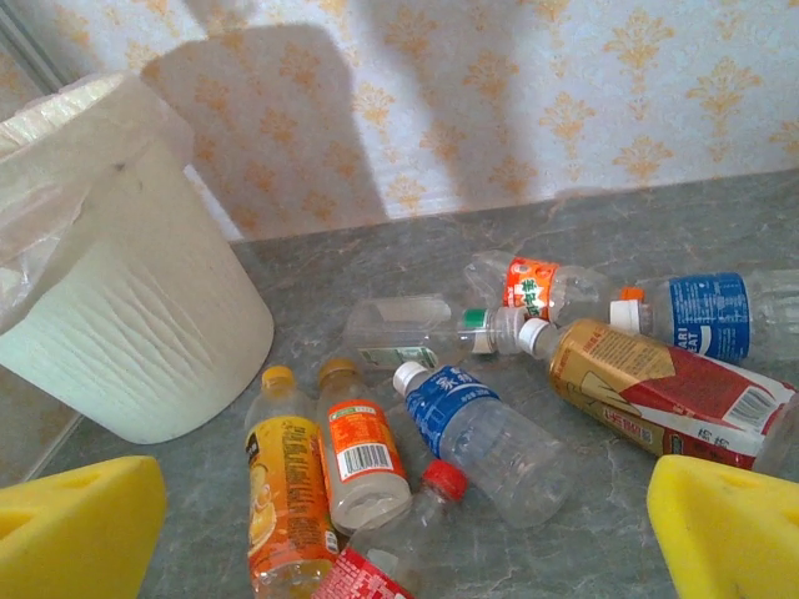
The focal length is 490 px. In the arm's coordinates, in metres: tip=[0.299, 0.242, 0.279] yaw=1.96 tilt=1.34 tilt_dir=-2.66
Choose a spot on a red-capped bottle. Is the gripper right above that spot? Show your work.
Red-capped bottle: pixel (387, 548)
Spot straight below the gripper: below the image
Error right in the image ≈ -0.093 m
Error up in the image ≈ 0.082 m
Image right, in the arm's axes = (cos(yaw), sin(yaw)) = (cos(1.96), sin(1.96)) = (-0.379, 0.925)
Image up, in the arm's axes = (-sin(yaw), cos(yaw)) = (-0.925, -0.379)
Move = error right × image right + error up × image up = -0.093 × (-0.379, 0.925) + 0.082 × (-0.925, -0.379) = (-0.041, -0.117) m
New position = tip + move = (0.299, 0.242) + (-0.041, -0.117) = (0.258, 0.125) m
Length of the move = √((-0.041)² + (-0.117)²) = 0.124 m
Lined up (within 0.02 m)? 0.124 ≥ 0.02, so no
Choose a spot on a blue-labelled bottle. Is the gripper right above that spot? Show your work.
Blue-labelled bottle: pixel (468, 431)
Spot straight below the gripper: below the image
Error right in the image ≈ -0.030 m
Error up in the image ≈ 0.144 m
Image right, in the arm's axes = (cos(yaw), sin(yaw)) = (cos(1.96), sin(1.96)) = (-0.379, 0.925)
Image up, in the arm's axes = (-sin(yaw), cos(yaw)) = (-0.925, -0.379)
Move = error right × image right + error up × image up = -0.030 × (-0.379, 0.925) + 0.144 × (-0.925, -0.379) = (-0.122, -0.082) m
New position = tip + move = (0.299, 0.242) + (-0.122, -0.082) = (0.177, 0.160) m
Length of the move = √((-0.122)² + (-0.082)²) = 0.147 m
Lined up (within 0.02 m)? 0.147 ≥ 0.02, so no
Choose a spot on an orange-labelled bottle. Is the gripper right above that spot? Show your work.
Orange-labelled bottle: pixel (360, 456)
Spot straight below the gripper: below the image
Error right in the image ≈ -0.109 m
Error up in the image ≈ 0.141 m
Image right, in the arm's axes = (cos(yaw), sin(yaw)) = (cos(1.96), sin(1.96)) = (-0.379, 0.925)
Image up, in the arm's axes = (-sin(yaw), cos(yaw)) = (-0.925, -0.379)
Move = error right × image right + error up × image up = -0.109 × (-0.379, 0.925) + 0.141 × (-0.925, -0.379) = (-0.089, -0.154) m
New position = tip + move = (0.299, 0.242) + (-0.089, -0.154) = (0.210, 0.088) m
Length of the move = √((-0.089)² + (-0.154)²) = 0.178 m
Lined up (within 0.02 m)? 0.178 ≥ 0.02, so no
